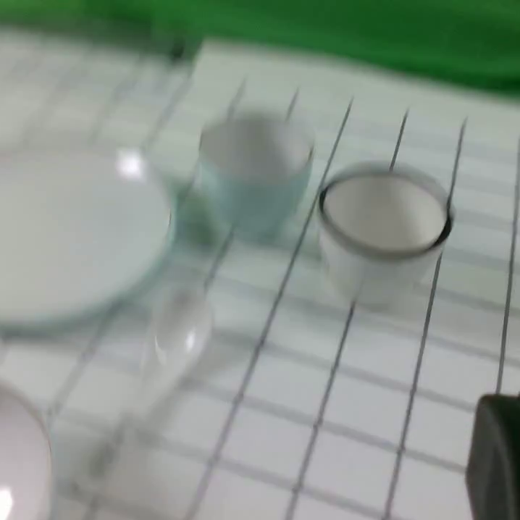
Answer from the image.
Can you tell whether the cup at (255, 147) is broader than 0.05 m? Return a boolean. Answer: True
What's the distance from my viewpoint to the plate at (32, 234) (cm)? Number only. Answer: 44.2
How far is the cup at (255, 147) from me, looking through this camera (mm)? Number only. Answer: 425
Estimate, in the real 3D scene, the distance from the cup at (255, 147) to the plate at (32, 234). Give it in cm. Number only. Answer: 16.0
